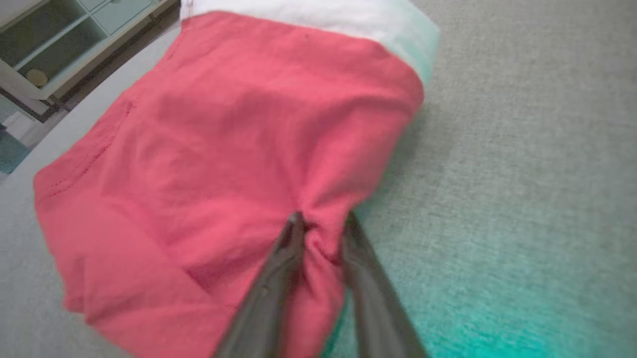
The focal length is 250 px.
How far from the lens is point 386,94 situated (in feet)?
0.280

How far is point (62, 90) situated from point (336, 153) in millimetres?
2255

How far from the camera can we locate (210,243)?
3.55 inches

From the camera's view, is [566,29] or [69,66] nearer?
[566,29]

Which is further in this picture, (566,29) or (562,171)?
(566,29)

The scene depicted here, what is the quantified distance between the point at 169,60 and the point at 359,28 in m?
0.101

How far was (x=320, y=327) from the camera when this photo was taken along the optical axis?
7.6 cm

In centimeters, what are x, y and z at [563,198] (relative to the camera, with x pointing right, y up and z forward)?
(8.1, 0.0, 7.8)

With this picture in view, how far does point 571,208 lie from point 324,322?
0.087 metres

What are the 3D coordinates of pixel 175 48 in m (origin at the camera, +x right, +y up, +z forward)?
(-0.078, 0.082, 0.131)

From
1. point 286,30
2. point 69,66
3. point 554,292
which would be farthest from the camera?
point 69,66

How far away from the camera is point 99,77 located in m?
1.633

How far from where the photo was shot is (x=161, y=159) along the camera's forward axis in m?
0.102

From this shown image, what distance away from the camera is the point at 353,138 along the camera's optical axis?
0.085 m

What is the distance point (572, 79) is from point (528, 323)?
0.103 metres

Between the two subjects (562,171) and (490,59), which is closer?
(562,171)

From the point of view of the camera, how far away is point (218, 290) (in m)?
0.090

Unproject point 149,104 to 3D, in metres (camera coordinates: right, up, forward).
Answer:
(-0.075, 0.042, 0.107)

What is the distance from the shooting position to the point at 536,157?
0.285ft

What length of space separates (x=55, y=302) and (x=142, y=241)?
0.122m

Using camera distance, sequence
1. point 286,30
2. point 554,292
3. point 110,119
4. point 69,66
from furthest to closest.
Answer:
point 69,66 → point 110,119 → point 286,30 → point 554,292

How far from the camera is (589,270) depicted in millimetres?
67

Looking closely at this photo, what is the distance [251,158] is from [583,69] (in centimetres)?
14.7
